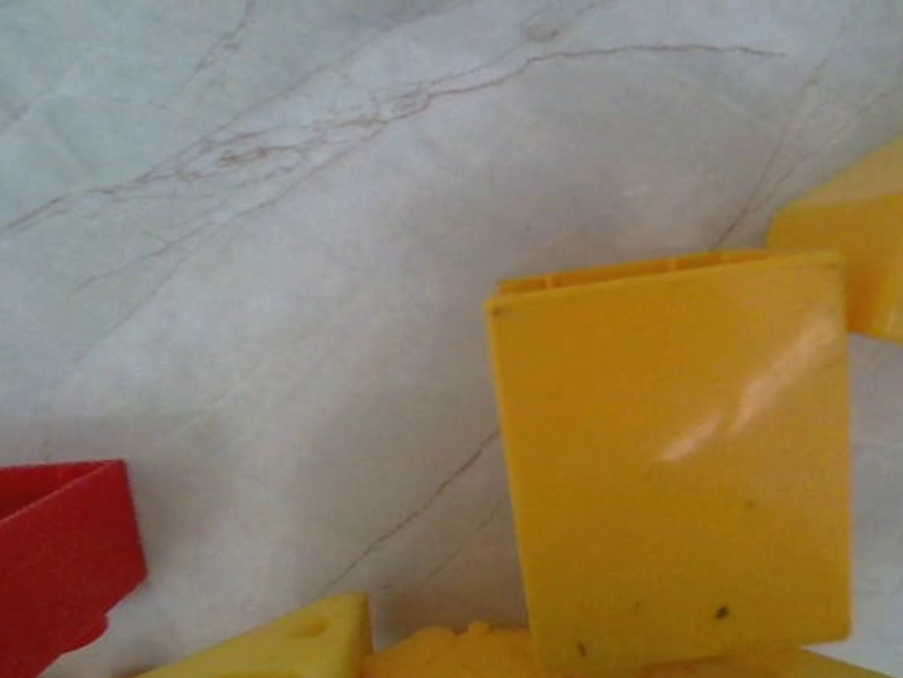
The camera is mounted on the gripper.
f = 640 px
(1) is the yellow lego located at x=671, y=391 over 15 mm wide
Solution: Yep
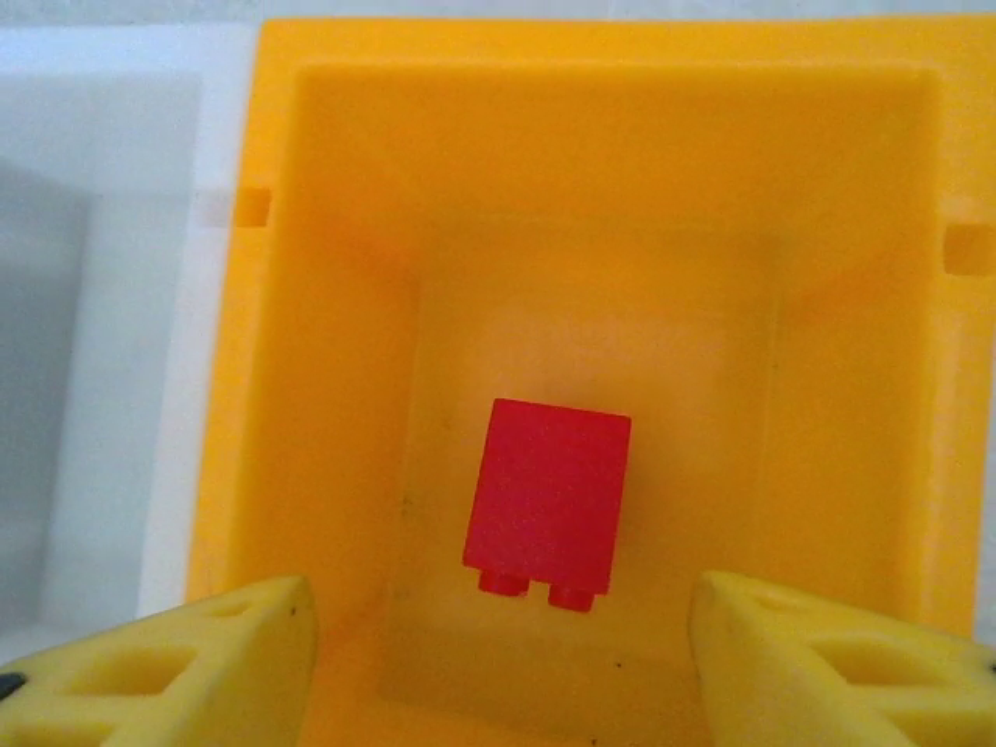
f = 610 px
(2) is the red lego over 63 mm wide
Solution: Nope
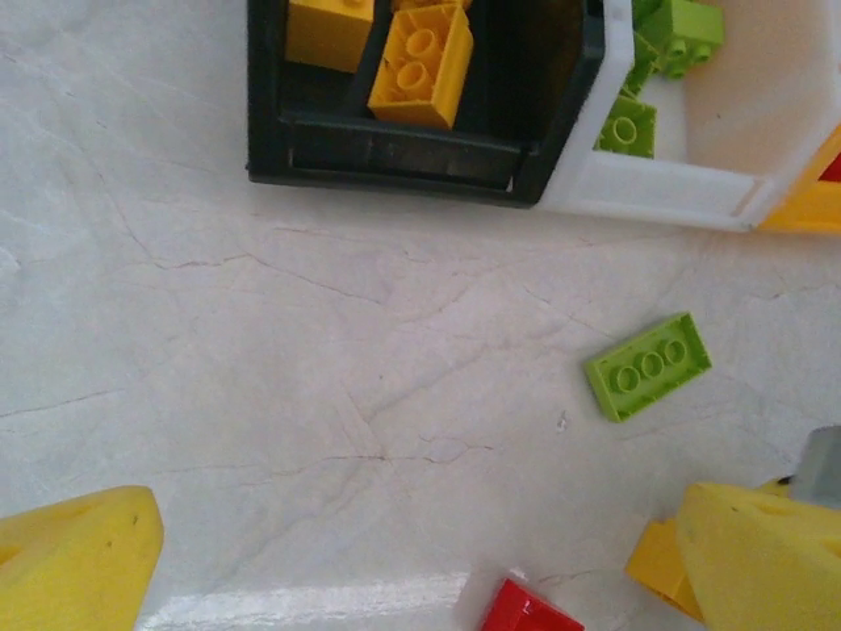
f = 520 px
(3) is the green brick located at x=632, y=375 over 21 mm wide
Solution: Yep
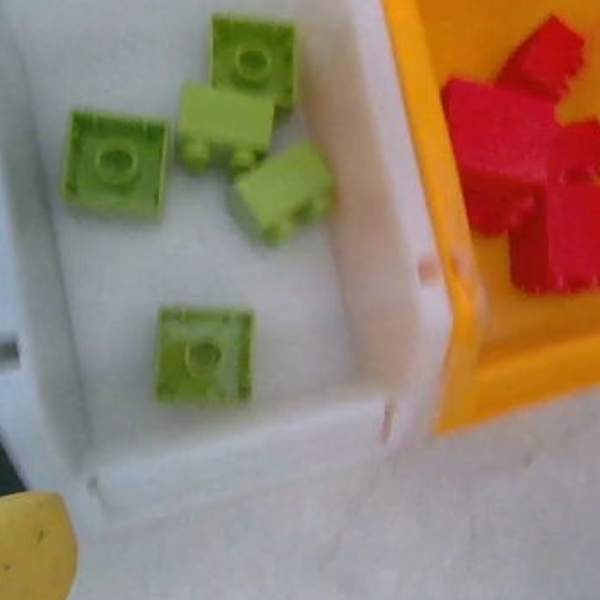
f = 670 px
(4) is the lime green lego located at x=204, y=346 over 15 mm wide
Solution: Yep
